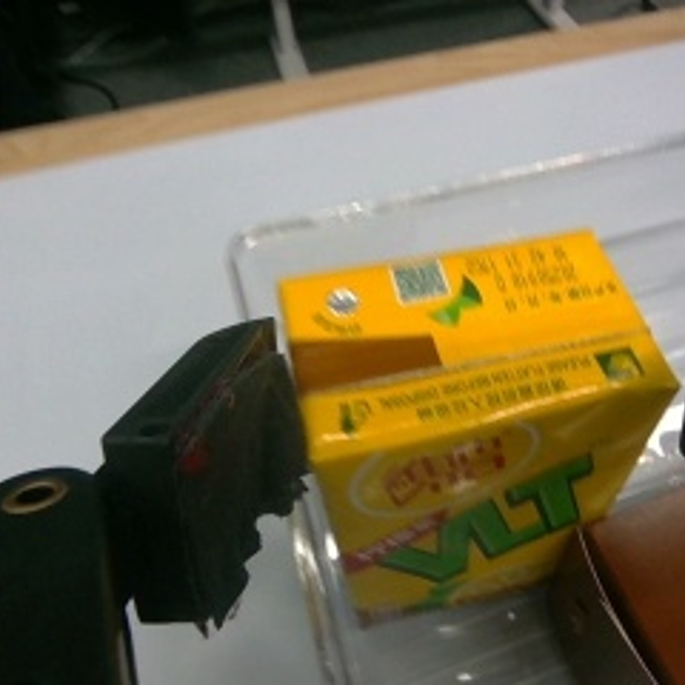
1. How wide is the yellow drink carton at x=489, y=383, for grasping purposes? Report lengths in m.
0.059
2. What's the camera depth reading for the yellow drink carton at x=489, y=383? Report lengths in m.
0.103
